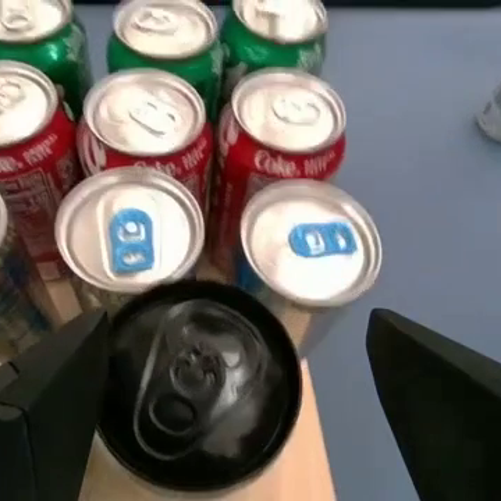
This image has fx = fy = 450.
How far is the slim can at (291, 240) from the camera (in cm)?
16.6
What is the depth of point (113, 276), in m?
0.153
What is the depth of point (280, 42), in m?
0.247
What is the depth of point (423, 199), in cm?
41.7
